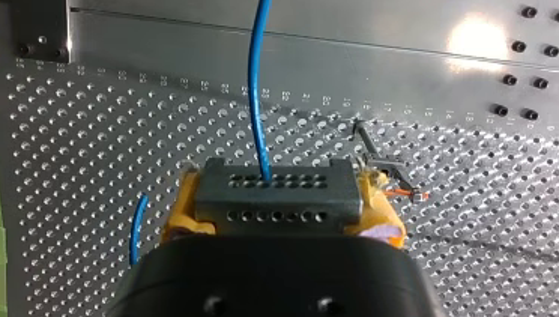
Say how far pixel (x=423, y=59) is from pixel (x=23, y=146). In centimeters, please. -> 43.0 centimeters.
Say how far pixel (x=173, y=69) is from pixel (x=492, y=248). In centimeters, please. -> 39.7 centimeters.
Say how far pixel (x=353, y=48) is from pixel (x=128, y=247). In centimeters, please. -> 33.8 centimeters.
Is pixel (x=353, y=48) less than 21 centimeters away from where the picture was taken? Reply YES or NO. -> NO.
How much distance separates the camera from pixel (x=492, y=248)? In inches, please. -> 19.9 inches.
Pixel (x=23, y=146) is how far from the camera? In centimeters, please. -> 49.5 centimeters.
